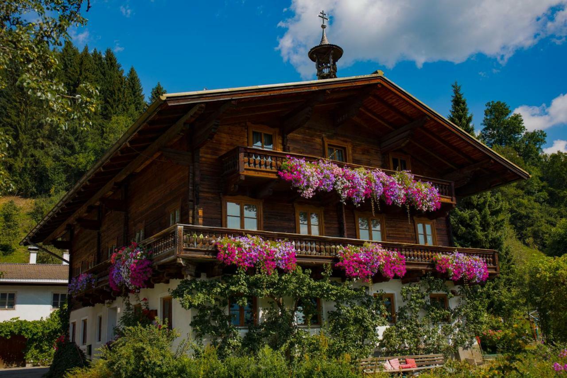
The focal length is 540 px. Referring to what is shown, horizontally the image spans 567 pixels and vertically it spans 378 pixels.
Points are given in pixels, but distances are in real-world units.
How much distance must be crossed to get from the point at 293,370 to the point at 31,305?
3237cm

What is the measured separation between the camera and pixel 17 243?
2534 inches

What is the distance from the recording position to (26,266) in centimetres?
4266

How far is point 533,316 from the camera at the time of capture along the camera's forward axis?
97.1 ft

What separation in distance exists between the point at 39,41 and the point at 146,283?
9.30 meters

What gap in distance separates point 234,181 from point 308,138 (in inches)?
211

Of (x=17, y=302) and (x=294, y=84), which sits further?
(x=17, y=302)

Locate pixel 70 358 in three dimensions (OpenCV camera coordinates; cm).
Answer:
(-922, 733, 2348)

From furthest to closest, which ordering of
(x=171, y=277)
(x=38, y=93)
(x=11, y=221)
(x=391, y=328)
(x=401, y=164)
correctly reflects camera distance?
(x=11, y=221) > (x=401, y=164) > (x=391, y=328) > (x=171, y=277) > (x=38, y=93)

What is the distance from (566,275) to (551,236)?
2685 cm

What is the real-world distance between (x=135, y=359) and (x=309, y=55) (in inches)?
683

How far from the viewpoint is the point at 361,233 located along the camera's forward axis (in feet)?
75.5

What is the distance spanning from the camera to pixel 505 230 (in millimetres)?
36188

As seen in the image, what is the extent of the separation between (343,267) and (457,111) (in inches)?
941

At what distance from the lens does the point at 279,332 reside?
17625 millimetres

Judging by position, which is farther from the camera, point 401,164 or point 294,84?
point 401,164

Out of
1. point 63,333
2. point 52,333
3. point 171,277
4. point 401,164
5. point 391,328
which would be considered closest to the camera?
point 171,277

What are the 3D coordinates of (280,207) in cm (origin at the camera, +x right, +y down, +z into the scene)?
(-13, 70, 2080)

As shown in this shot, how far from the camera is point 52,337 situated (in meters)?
38.2

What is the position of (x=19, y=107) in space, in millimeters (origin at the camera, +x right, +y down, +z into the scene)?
(-38276, -11891, 78625)

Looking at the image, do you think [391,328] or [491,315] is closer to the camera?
[391,328]

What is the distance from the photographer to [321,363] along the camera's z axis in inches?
499

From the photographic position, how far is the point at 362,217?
23266mm
